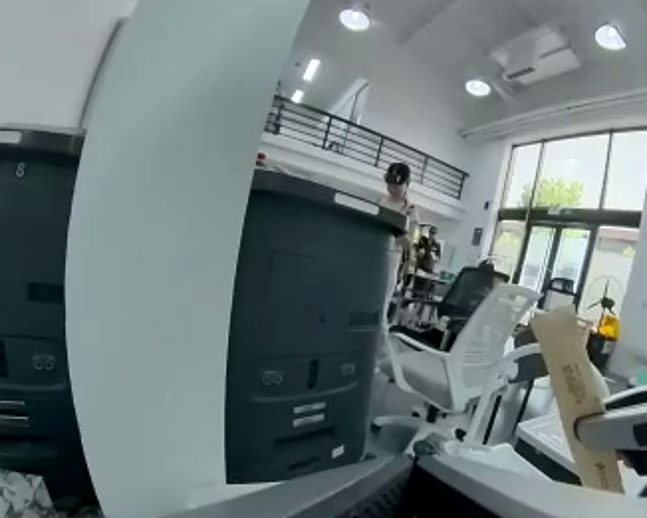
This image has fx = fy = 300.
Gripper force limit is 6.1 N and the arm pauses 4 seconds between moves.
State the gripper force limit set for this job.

6.1 N

distance camera pixel x=407, y=354
No need to be exact. Say it as you would aloud.

One hundred twenty-one centimetres.

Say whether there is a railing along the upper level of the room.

Yes, a dark railing.

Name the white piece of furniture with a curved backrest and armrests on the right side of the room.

An office chair.

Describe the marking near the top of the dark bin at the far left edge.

It has a small, light number 8 on it.

camera to the spot @ x=572, y=395 distance pls
No need to be exact. Say it as you would aloud.

Seventeen centimetres.

